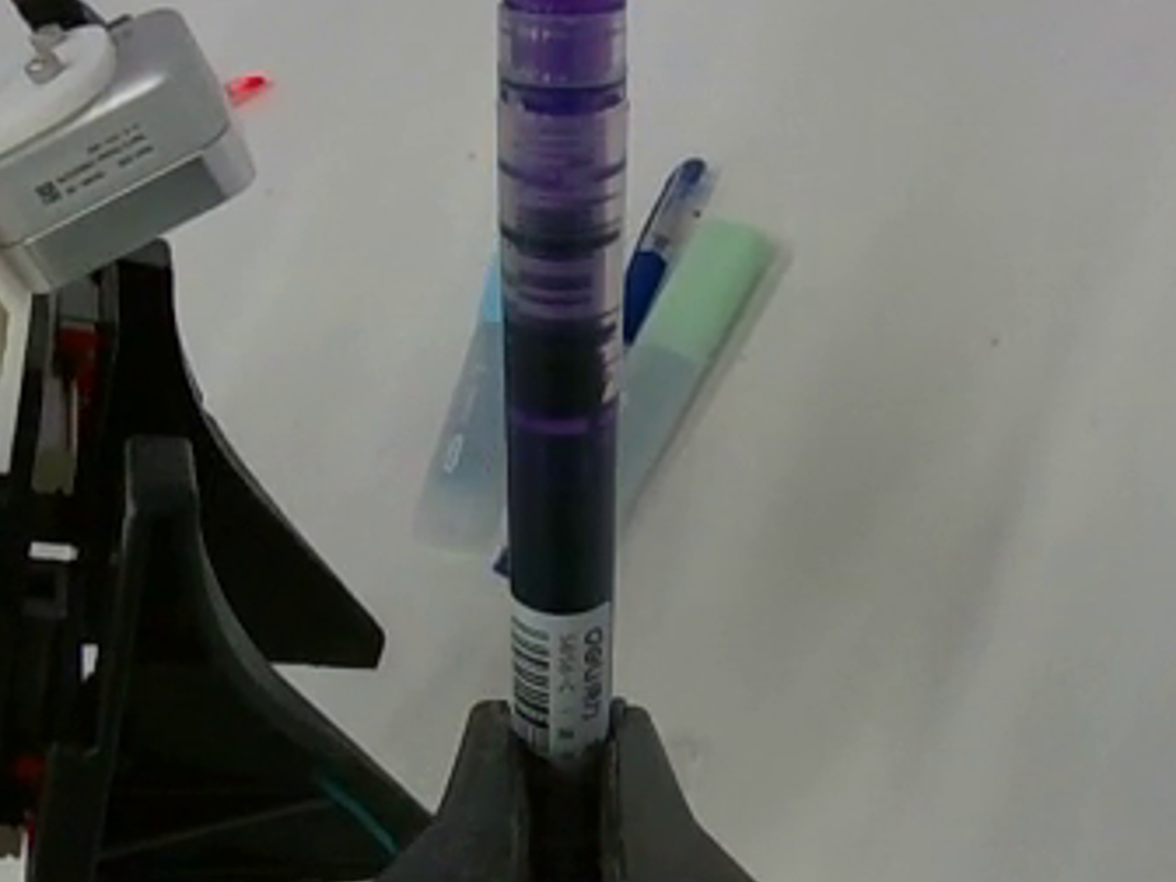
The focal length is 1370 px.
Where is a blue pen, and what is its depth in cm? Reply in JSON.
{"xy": [670, 222], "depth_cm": 44.3}
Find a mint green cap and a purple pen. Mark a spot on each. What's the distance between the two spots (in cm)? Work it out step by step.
Mint green cap: pixel (708, 292), depth ≈ 42.4 cm
Purple pen: pixel (561, 159), depth ≈ 9.9 cm
Gap across the image ≈ 6.5 cm
Depth gap = 42.4 - 9.9 = 32.5 cm
Total distance = √(gap across the image² + depth gap²) = √(6.5² + 32.5²) = 33.1 cm
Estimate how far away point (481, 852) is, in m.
0.102
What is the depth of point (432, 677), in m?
0.416
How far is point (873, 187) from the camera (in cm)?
41.4
